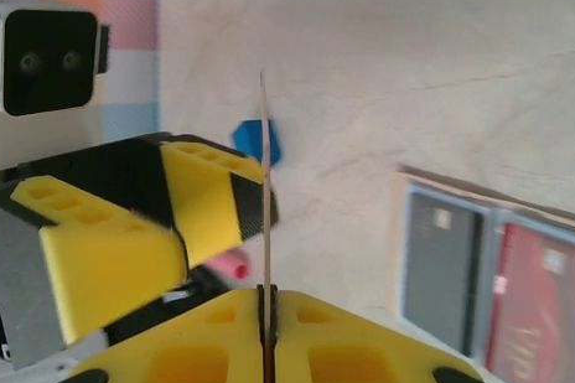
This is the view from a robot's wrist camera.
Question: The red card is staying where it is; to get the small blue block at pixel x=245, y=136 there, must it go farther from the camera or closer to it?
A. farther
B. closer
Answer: B

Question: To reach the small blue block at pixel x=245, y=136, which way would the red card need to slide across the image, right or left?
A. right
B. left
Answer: B

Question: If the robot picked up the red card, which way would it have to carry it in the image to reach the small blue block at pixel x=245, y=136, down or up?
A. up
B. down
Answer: A

